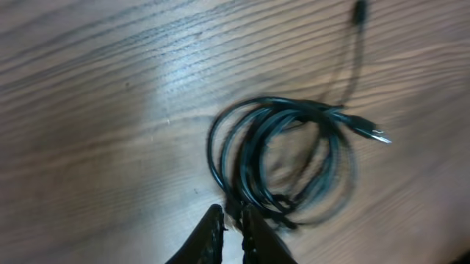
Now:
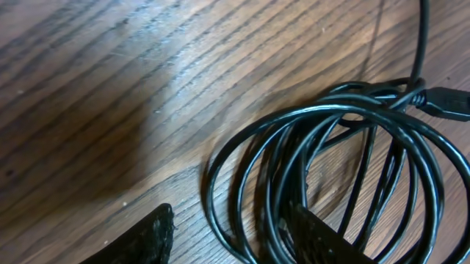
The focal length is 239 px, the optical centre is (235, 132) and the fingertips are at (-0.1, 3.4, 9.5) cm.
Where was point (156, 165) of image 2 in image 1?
[190, 107]
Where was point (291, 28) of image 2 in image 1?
[282, 61]
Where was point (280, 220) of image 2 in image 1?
[248, 165]
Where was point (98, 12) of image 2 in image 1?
[190, 26]
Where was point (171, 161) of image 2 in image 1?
[198, 108]
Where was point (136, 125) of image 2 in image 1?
[189, 82]
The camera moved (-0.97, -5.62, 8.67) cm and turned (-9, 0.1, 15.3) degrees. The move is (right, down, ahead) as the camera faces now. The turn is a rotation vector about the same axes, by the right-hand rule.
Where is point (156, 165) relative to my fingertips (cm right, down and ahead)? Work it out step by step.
Same point in image 1: (190, 107)
Lens distortion: small
Without the rotation = (190, 107) rotated by (9, -0.1, -15.3) degrees = (178, 82)
Disparity in y = 82 - 165 = -83 px
Pixels from centre = 82 - 132 = -50 px
Depth = (focal length · move down - pixels from centre · move ahead) / disparity = (239 · (-5.62) - (-50) · 8.67) / (-83) = (-1343.18 - (-433.5)) / (-83) = -909.68 / (-83) = 11.0 cm
Right of the camera = (x - centre x) · depth / focal length = (156 - 235) · 11.0 / 239 = -3.6 cm
Down from the camera = (y - centre y) · depth / focal length = (165 - 132) · 11.0 / 239 = 1.5 cm
Offset = (right, down, depth) - fingertips = (-3.6, 1.5, 11.0) - (-0.1, 3.4, 9.5) = (-3.5, -1.9, 1.5) cm
Is that point where the fingertips would close? no
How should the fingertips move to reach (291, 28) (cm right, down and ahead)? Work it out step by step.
Same point in image 1: (282, 61)
Lens distortion: small
Without the rotation = (282, 61) rotated by (9, -0.1, -15.3) degrees = (258, 7)
Disparity in x = 258 - 291 = -33 px
Pixels from centre = 258 - 235 = 23 px
Depth = (focal length · move right - pixels from centre · move ahead) / disparity = (239 · (-0.97) - 23 · 8.67) / (-33) = (-231.83 - 199.41) / (-33) = -431.24 / (-33) = 13.1 cm
Right of the camera = (x - centre x) · depth / focal length = (291 - 235) · 13.1 / 239 = 3.1 cm
Down from the camera = (y - centre y) · depth / focal length = (28 - 132) · 13.1 / 239 = -5.7 cm
Offset = (right, down, depth) - fingertips = (3.1, -5.7, 13.1) - (-0.1, 3.4, 9.5) = (3.2, -9.1, 3.6) cm
Is that point where the fingertips would close? no
